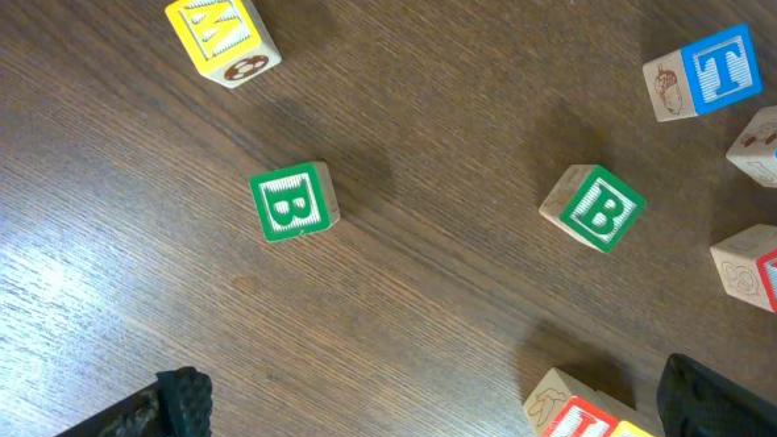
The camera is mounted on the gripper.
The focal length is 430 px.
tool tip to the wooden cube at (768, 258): 19.6 centimetres
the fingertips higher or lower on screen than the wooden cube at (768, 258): lower
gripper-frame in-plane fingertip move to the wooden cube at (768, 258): right 16.4 centimetres; down 2.4 centimetres
